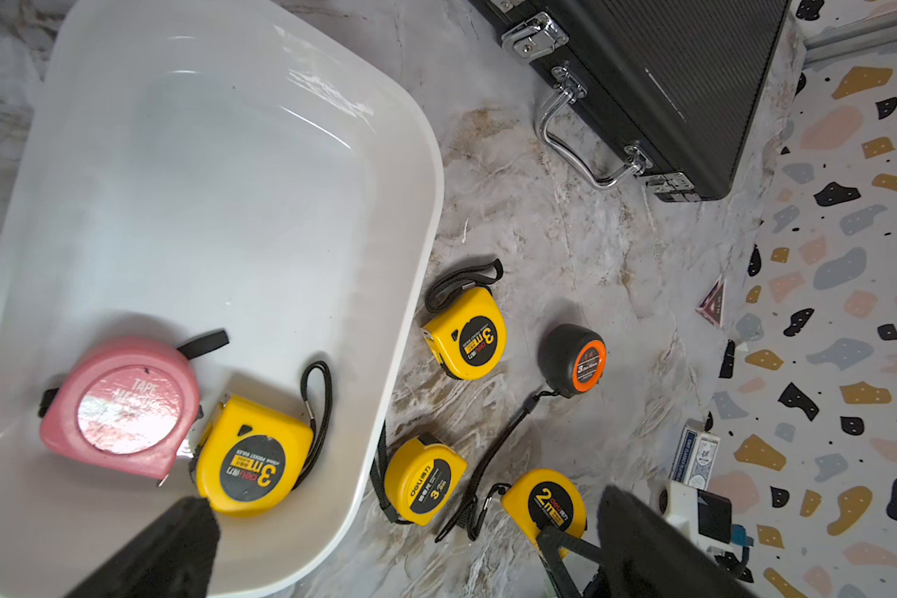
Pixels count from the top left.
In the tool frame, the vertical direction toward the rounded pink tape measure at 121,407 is down.
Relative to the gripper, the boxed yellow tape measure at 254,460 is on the left.
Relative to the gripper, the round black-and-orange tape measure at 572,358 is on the right.
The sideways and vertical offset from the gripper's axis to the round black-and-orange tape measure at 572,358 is 14 centimeters right and 11 centimeters down.
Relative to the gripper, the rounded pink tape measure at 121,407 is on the left.
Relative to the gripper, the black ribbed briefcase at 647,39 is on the right.
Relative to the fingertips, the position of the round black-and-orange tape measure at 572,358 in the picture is higher.
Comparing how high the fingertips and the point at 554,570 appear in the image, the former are higher.
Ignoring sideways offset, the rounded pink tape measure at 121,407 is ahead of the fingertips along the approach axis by 8 centimeters.
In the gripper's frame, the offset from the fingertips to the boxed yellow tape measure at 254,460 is 9 centimeters left, 9 centimeters down and 10 centimeters forward.
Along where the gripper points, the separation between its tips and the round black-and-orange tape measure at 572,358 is 21 centimeters.
